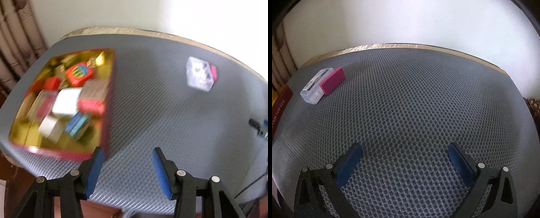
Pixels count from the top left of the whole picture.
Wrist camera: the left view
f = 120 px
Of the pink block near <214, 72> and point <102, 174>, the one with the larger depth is the pink block near <214, 72>.
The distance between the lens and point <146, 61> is 29cm.
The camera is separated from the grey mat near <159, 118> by 20cm.
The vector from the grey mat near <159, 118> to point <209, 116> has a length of 11cm.
